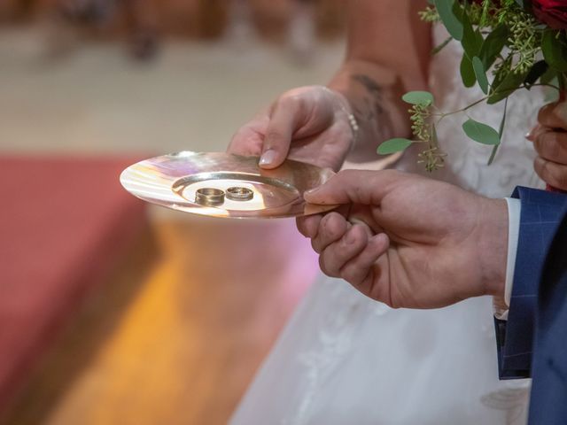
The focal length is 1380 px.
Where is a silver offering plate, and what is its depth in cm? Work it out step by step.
Location: (225, 184)
Opposite edges: (120, 177), (335, 205)
Apparent size = √((335 - 120)² + (205 - 177)²) = 217 px
Physical size ≈ 16.1 cm
Distance = focal length × physical size / apparent size = 1380 × 16.1 / 217 = 102.4 cm
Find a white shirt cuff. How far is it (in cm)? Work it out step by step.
Location: (510, 255)
Opposite edges: (503, 320), (516, 199)
Apparent size = √((516 - 503)² + (320 - 199)²) = 122 px
Physical size ≈ 8.1 cm
Distance = focal length × physical size / apparent size = 1380 × 8.1 / 122 = 91.6 cm
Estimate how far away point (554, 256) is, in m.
0.874
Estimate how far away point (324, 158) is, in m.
1.143
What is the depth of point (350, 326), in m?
1.192
